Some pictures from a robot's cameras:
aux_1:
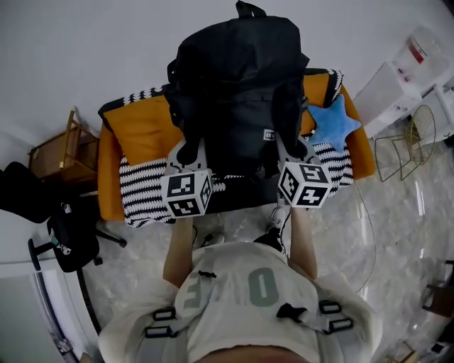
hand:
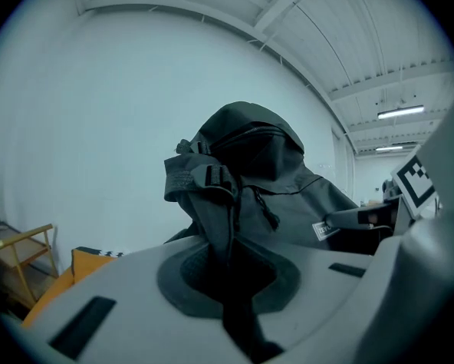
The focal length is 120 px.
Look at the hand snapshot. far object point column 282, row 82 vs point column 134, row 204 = point column 282, row 82
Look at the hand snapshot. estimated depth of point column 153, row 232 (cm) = 52.1
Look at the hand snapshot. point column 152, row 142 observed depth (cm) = 50.7
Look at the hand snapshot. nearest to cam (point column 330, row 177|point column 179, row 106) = point column 179, row 106
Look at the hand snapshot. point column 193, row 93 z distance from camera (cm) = 58.8
